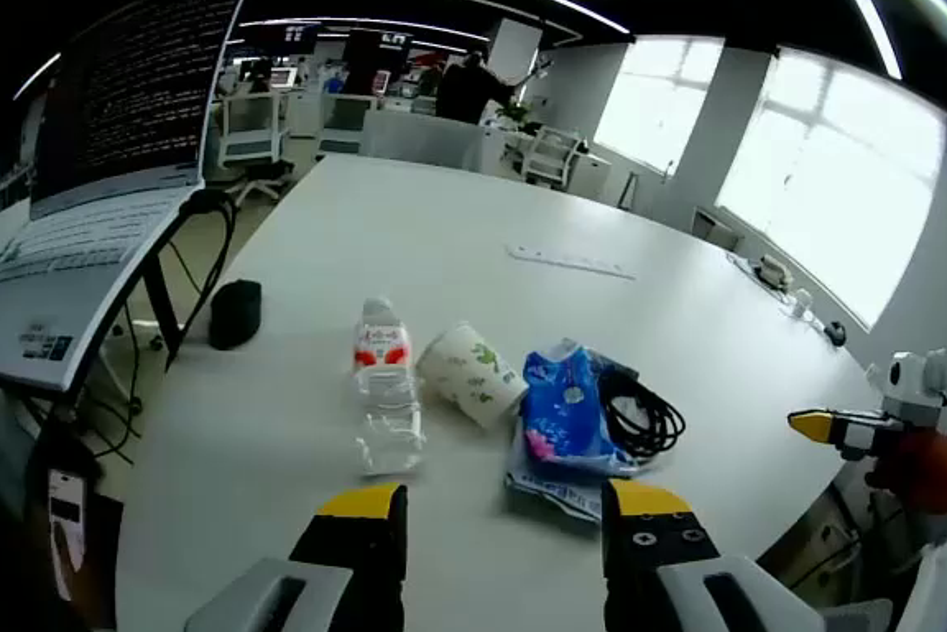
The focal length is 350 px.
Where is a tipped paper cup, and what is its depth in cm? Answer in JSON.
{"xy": [472, 376], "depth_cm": 27.1}
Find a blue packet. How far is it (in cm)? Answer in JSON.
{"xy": [564, 410], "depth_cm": 31.3}
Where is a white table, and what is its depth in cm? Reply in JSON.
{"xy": [660, 288], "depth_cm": 70.7}
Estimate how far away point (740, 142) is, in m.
2.186
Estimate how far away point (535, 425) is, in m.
0.289
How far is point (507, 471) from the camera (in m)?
0.258
